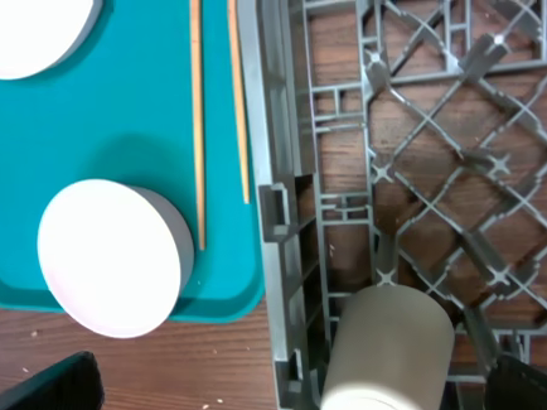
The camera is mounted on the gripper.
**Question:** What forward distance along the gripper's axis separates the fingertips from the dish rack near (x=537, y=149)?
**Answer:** ~17.9 centimeters

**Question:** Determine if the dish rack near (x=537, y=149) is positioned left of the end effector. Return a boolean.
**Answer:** False

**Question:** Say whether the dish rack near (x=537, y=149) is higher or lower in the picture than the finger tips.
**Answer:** Higher

